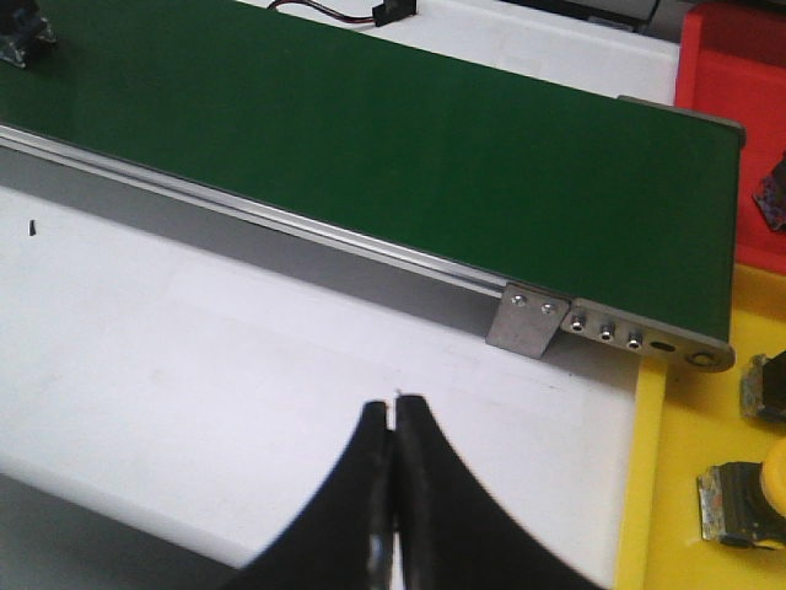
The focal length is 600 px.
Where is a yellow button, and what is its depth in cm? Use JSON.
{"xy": [774, 467], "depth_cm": 25.7}
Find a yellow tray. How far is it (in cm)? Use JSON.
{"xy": [692, 429], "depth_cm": 34.2}
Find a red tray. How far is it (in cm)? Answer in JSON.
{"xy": [732, 54], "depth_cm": 50.3}
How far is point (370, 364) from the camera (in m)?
0.357
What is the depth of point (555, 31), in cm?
51.5
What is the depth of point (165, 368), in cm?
35.2
